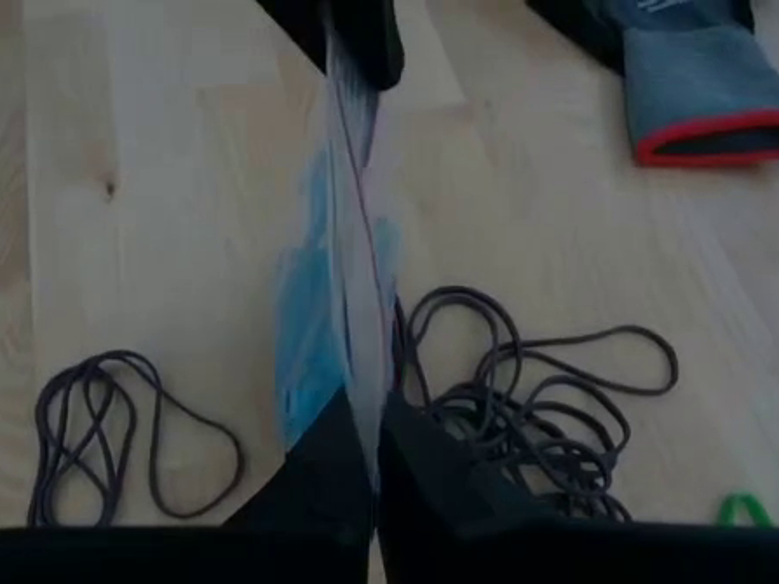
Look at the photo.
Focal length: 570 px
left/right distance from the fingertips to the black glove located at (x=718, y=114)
Right 17.2 cm
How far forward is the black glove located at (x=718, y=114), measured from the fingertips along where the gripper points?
Around 17.0 cm
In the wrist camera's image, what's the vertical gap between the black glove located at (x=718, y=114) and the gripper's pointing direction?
Up 5.3 cm
